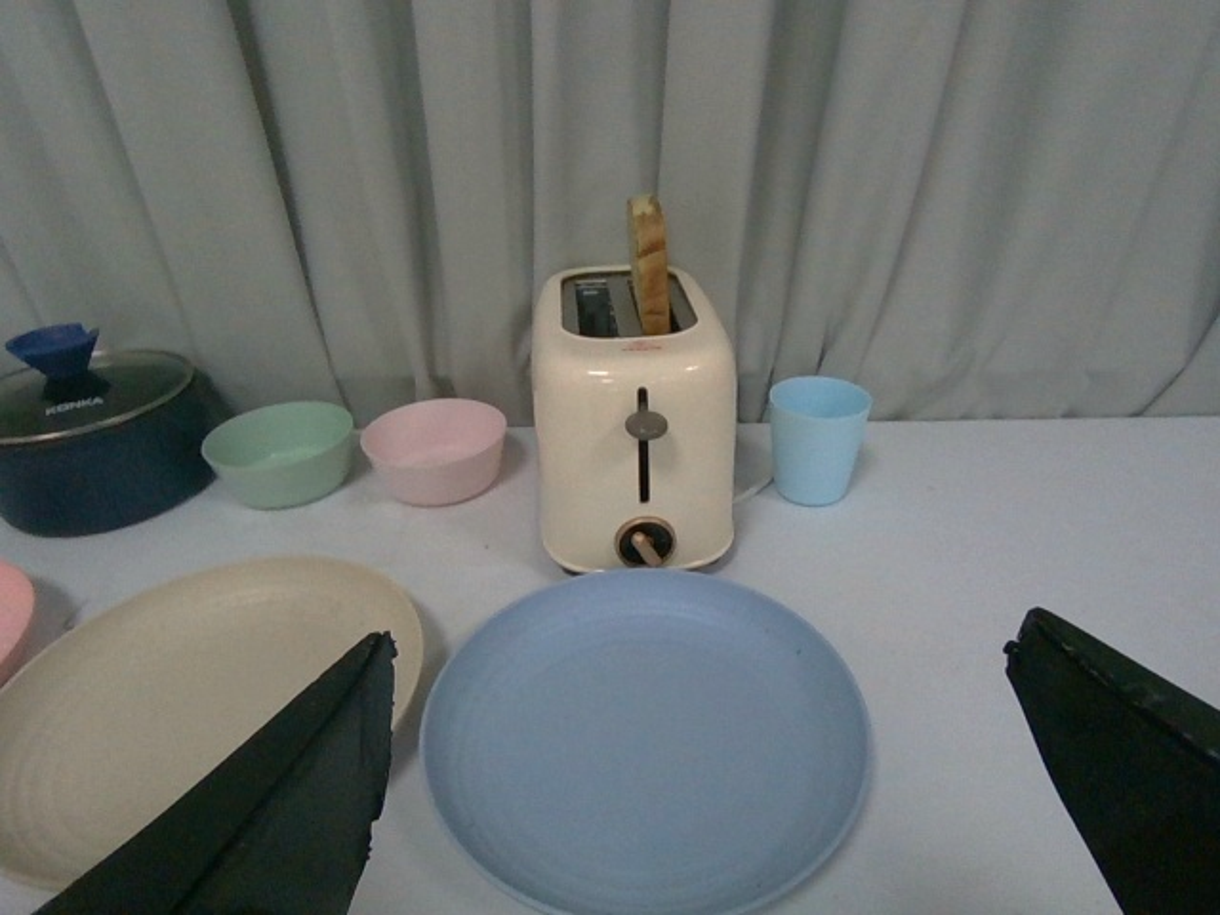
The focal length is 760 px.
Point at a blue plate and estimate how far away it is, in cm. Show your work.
Position in the image: (643, 740)
Edges: (422, 742), (870, 742)
Size in the image = 870 - 422 = 448 px
Real size: about 22.1 cm
Depth = focal length * real size / size in the image = 760 * 22.1 / 448 = 37.5 cm
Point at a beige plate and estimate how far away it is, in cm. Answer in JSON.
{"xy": [183, 696], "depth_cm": 42.8}
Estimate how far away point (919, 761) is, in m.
0.387
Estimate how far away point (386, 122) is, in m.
0.547
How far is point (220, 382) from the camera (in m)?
0.671
